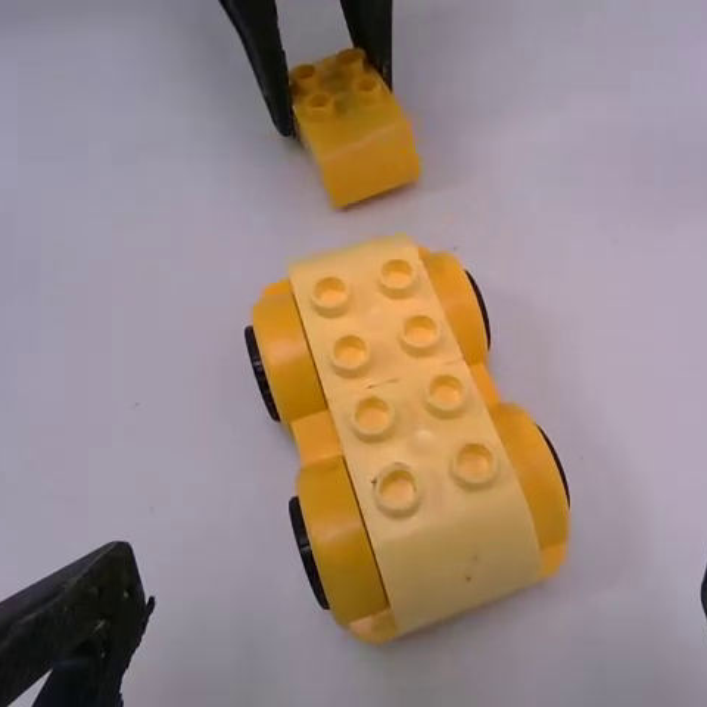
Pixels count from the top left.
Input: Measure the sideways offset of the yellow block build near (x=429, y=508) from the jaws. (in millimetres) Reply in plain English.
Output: I need to move sideways to line up with the yellow block build near (x=429, y=508), and the move is 1 millimeter right.
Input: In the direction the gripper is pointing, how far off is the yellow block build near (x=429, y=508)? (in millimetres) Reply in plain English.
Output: The axial distance from the jaws to the yellow block build near (x=429, y=508) is 19 millimeters.
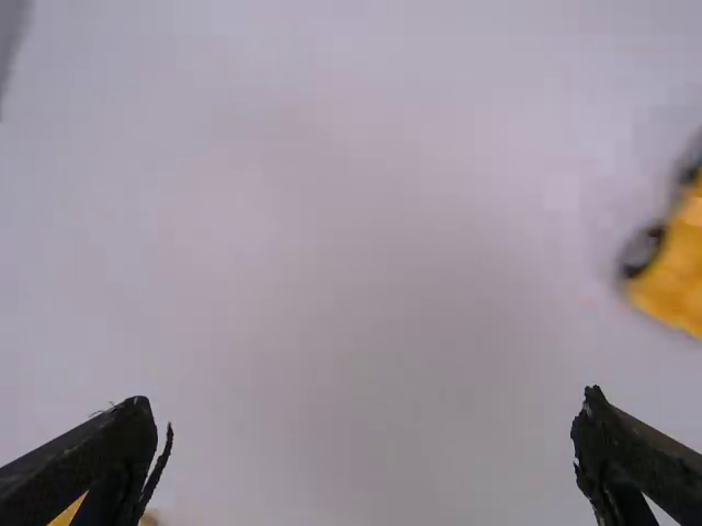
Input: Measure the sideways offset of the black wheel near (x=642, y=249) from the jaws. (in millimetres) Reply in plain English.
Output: I need to move sideways to line up with the black wheel near (x=642, y=249), and the move is 138 millimeters right.
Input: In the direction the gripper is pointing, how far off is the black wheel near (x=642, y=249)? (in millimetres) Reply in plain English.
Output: The axial distance from the jaws to the black wheel near (x=642, y=249) is 122 millimeters.
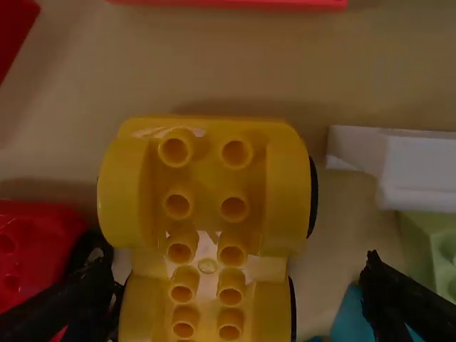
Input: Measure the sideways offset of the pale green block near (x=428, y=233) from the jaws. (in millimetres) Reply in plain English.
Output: I need to move sideways to line up with the pale green block near (x=428, y=233), and the move is 63 millimeters right.
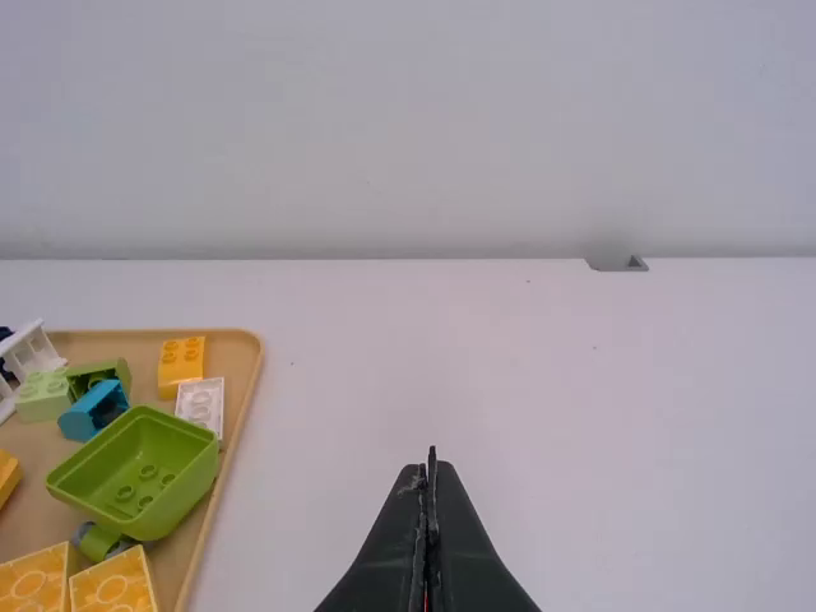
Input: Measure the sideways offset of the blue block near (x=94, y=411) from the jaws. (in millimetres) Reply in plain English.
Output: I need to move sideways to line up with the blue block near (x=94, y=411), and the move is 216 millimeters left.
